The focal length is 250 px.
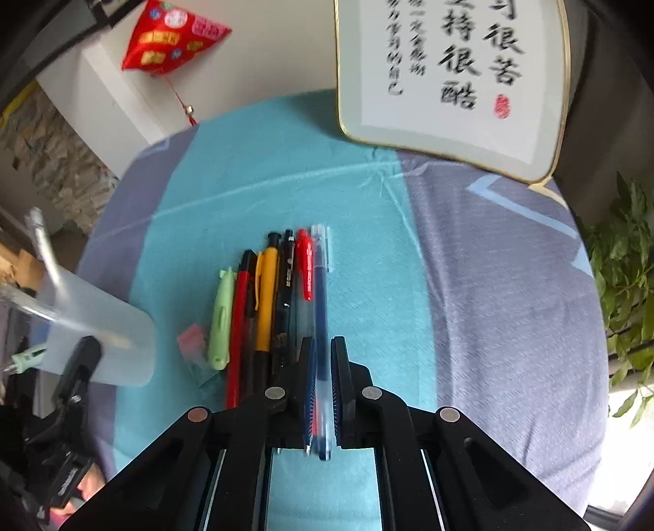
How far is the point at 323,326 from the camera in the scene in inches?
5.36

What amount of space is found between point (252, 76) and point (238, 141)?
308 millimetres

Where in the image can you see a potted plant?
(630,286)

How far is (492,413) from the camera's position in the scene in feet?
0.334

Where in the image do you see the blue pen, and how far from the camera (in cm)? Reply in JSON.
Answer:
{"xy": [321, 294], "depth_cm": 14.5}

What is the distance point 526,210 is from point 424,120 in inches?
4.17

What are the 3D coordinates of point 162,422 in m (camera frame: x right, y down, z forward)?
(-0.119, 0.106, 0.134)

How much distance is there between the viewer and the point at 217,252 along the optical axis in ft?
0.591

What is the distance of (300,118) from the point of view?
0.772ft

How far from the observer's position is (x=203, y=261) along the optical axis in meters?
0.180

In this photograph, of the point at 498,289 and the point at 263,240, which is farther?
the point at 263,240

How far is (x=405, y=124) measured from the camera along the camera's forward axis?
16.8 cm

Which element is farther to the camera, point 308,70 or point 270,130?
point 308,70

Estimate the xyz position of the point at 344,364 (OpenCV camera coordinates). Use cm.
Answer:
(0.8, 3.4, 9.6)

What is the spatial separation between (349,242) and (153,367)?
0.173m

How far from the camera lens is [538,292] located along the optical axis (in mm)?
120

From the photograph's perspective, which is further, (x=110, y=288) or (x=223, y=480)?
(x=110, y=288)

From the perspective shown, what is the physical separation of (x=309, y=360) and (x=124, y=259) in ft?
0.800

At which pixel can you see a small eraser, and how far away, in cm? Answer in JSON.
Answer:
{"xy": [192, 339], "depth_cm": 14.6}

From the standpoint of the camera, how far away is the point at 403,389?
0.120 m

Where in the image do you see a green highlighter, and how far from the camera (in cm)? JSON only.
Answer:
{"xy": [221, 319], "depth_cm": 14.1}
